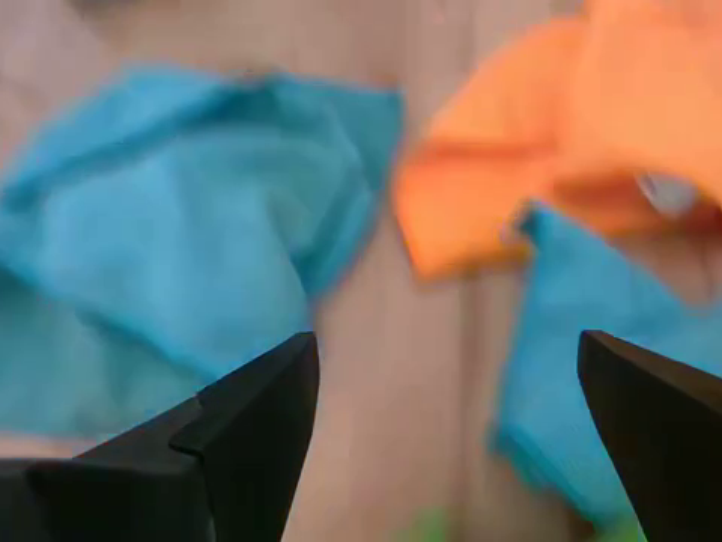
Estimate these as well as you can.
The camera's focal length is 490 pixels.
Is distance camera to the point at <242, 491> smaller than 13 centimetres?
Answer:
yes
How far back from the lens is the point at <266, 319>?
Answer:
22.6 centimetres
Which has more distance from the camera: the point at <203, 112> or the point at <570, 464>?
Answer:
the point at <203, 112>
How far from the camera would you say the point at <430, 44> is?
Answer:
32.0 centimetres
